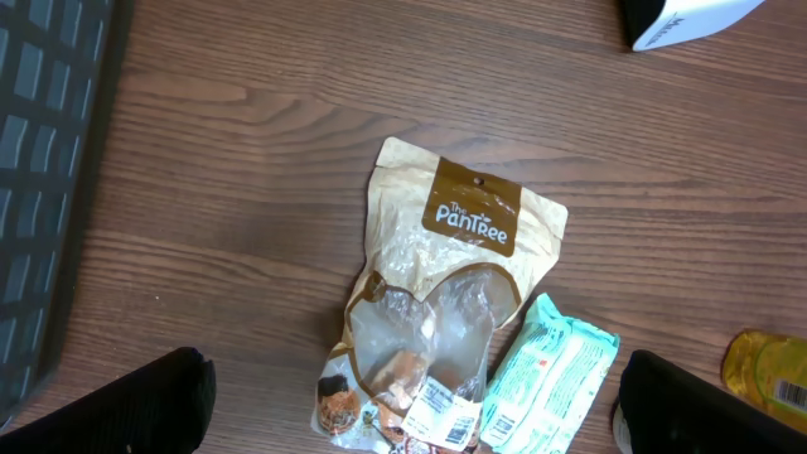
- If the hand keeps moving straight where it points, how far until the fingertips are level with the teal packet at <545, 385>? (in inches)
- 5.9 in
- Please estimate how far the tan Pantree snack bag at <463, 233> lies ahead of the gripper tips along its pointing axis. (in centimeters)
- 18.4 cm
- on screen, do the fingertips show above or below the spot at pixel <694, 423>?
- above
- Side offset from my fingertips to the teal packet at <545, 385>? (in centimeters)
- 10.4 cm to the right
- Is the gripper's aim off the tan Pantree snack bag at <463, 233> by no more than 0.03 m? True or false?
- false
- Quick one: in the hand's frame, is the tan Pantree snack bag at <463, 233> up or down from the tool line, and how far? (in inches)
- 2.2 in down
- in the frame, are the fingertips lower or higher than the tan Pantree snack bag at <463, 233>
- lower
